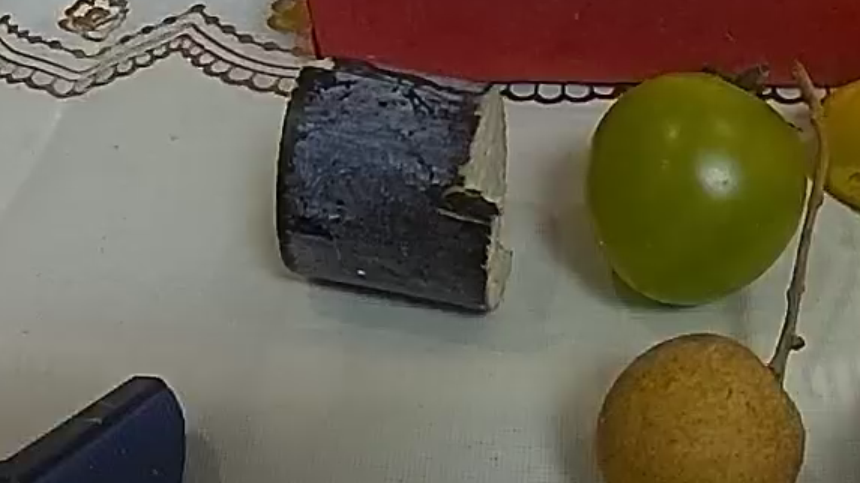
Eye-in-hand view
One statement says the small brown round fruit @ [704, 443] is right of the image centre; another says it is left. Which should be rejected, the first or the second?
the second

Printing this photo line by line beginning at the top, would the small brown round fruit @ [704, 443] start printing later than the green round fruit @ [695, 185]?
yes

With y growing downward, would a filter keeping objects whose y is greater than the y of the green round fruit @ [695, 185] keep the small brown round fruit @ [704, 443]?
yes

